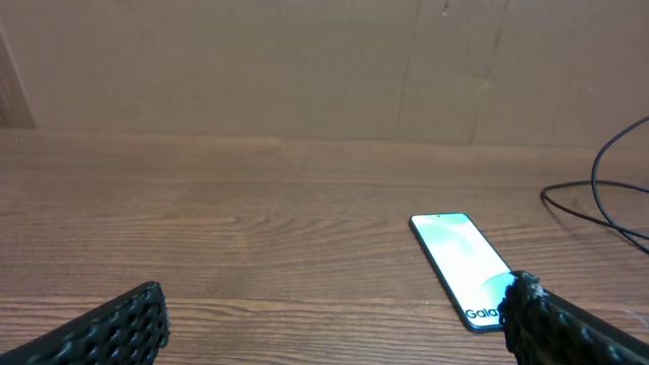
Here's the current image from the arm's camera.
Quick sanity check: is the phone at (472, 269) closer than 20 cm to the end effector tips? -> nope
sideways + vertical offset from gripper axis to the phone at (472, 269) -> 14.8 cm to the right and 15.1 cm down
